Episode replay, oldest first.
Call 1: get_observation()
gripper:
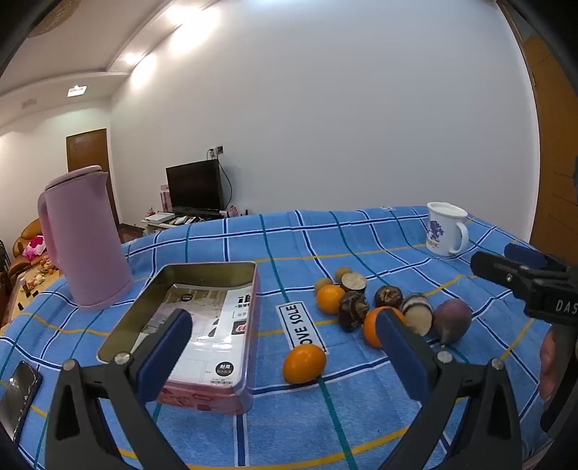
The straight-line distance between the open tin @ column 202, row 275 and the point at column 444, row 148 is 141.1 cm.
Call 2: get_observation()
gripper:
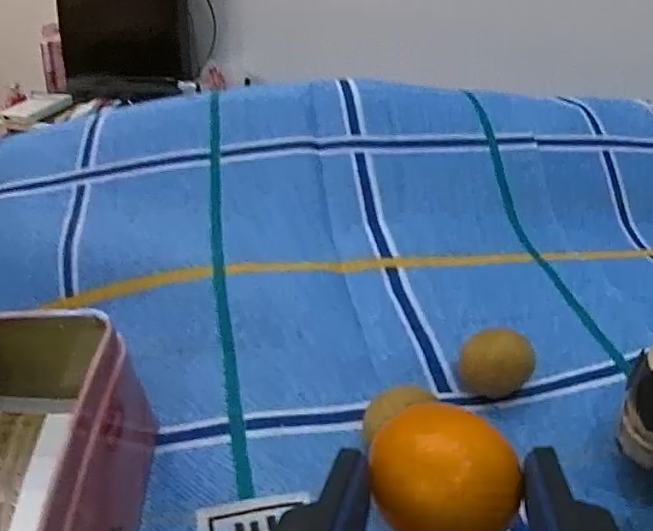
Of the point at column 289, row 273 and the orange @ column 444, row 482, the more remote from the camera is the point at column 289, row 273.
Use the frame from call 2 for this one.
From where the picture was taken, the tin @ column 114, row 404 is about 14.6 cm away.
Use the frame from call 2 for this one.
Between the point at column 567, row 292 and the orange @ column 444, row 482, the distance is 15.7 cm.
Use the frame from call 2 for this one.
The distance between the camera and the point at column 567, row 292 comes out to 22.8 cm.
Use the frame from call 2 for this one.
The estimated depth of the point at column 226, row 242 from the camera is 24.7 cm.
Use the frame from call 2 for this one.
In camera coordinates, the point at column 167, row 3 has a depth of 147.1 cm.
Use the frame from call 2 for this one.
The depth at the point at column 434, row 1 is 119.2 cm.
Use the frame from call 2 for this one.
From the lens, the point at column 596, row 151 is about 28.6 cm away.
